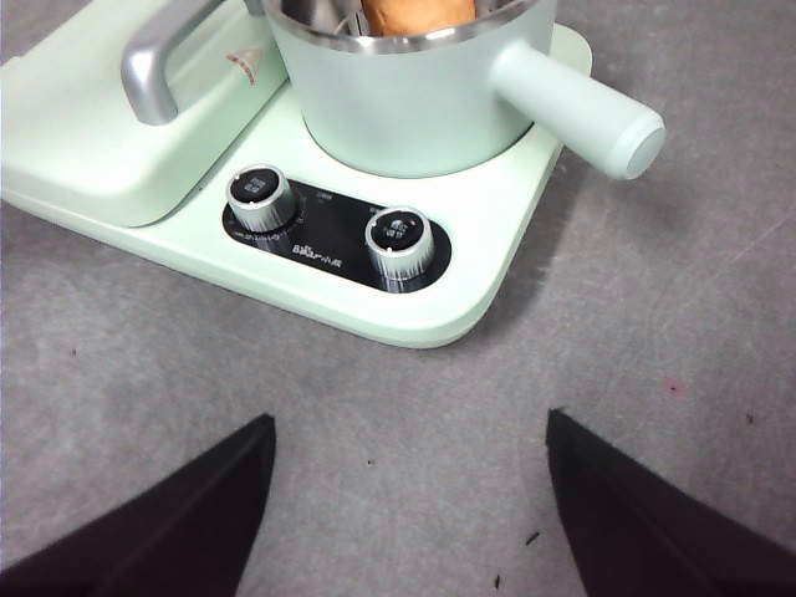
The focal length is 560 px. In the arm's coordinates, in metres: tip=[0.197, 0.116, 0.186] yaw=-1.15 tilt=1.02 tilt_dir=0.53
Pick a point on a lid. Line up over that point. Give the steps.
Lid: pixel (78, 152)
Spot straight below the gripper: (470, 580)
Error right in the picture: about -0.195 m
Error up in the picture: about 0.200 m
Picture right, in the arm's axes = (cos(yaw), sin(yaw)) = (cos(-1.15), sin(-1.15)) = (0.408, -0.913)
Picture up, in the arm's axes = (-sin(yaw), cos(yaw)) = (0.913, 0.408)
Move = error right * picture right + error up * picture up = -0.195 * (0.408, -0.913) + 0.200 * (0.913, 0.408) = (0.103, 0.260) m
New position = tip + move = (0.197, 0.116) + (0.103, 0.260) = (0.300, 0.376) m
Length of the move = sqrt(0.103^2 + 0.260^2) = 0.280 m
Lined up already (within 0.02 m)? 0.280 >= 0.02, so no
